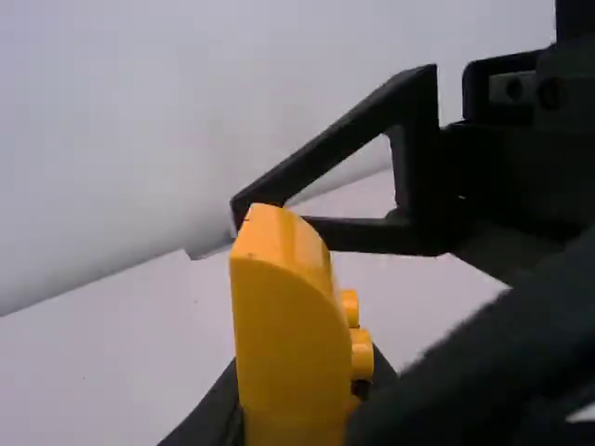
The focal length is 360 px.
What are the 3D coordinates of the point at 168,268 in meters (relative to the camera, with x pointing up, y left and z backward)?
(-0.048, 0.158, -0.418)

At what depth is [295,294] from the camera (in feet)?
0.21

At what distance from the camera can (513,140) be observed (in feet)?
0.34

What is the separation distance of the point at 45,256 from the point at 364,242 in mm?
383

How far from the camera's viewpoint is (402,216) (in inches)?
5.20

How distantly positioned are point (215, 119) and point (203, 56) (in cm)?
6.7

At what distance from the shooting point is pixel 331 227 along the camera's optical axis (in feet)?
0.39

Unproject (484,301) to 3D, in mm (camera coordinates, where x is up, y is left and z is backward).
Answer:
(-83, -199, -401)

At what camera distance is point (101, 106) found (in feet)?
1.08

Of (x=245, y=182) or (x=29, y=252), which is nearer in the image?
(x=29, y=252)

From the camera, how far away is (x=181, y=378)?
1.032 feet

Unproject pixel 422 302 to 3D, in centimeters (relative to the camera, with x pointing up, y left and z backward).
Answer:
(-8.3, -12.8, -39.6)

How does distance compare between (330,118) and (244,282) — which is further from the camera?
(330,118)

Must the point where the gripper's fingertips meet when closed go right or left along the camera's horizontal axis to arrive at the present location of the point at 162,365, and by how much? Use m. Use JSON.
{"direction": "left", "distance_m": 0.129}

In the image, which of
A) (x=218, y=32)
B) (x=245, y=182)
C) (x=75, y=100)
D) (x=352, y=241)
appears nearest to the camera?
(x=352, y=241)

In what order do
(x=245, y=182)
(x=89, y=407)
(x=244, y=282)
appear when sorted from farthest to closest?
(x=245, y=182) > (x=89, y=407) > (x=244, y=282)

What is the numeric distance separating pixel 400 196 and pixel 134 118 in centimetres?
31.5

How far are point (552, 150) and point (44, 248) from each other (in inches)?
17.06

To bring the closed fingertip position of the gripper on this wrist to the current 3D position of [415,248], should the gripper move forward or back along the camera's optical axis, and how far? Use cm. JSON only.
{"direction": "forward", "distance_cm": 3.7}

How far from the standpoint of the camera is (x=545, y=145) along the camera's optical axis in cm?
9.3

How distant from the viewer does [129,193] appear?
0.39 metres

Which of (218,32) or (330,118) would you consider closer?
(218,32)

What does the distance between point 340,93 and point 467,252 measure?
407 mm

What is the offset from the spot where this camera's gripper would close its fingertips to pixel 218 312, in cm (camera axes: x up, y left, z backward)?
(-5.4, 9.0, -27.7)

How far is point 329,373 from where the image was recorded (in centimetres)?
6.9

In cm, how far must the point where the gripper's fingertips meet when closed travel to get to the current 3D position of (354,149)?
6.2

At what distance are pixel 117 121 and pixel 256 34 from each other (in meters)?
0.17
